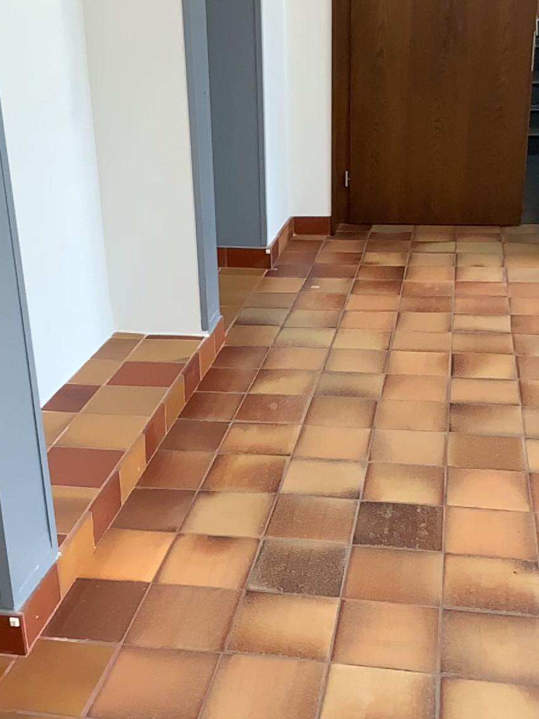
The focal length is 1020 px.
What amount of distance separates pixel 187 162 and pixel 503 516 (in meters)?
1.86

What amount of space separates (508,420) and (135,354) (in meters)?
1.43

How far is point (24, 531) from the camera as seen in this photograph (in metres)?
2.42

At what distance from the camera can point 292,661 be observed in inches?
92.3

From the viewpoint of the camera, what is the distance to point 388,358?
4.09 metres

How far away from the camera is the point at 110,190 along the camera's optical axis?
388 centimetres

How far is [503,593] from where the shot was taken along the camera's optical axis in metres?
2.57

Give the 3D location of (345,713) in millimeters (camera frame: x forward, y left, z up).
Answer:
(2175, -162, -752)

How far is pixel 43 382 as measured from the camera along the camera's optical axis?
3.57m

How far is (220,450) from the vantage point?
3.38m

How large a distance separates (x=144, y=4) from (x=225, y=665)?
2407 mm

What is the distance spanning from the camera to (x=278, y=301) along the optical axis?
4.81 metres

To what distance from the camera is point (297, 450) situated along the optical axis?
336cm

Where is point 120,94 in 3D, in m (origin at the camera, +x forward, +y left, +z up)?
(3.76, 0.55, 0.98)

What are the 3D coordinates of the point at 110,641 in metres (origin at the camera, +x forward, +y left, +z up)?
(2.42, 0.38, -0.67)
